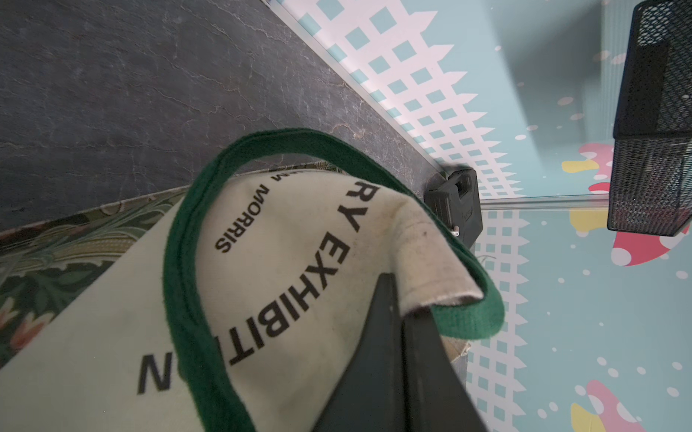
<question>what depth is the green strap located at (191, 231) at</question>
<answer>It's 122 millimetres away.</answer>
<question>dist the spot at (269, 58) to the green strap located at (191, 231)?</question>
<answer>That's roughly 305 millimetres.</answer>
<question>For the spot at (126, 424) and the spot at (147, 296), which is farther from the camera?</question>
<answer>The more distant is the spot at (147, 296).</answer>
